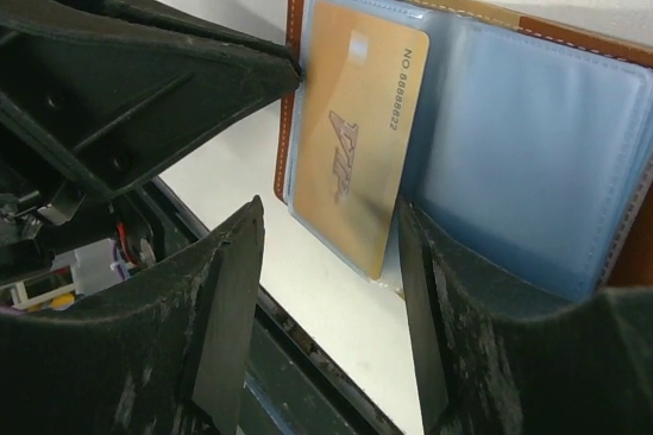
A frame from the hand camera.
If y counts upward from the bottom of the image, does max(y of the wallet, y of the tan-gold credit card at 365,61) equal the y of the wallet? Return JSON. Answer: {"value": "no"}
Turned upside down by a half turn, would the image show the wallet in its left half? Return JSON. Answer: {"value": "yes"}
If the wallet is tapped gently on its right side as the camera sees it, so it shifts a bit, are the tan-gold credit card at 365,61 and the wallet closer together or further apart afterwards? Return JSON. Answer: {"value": "closer together"}
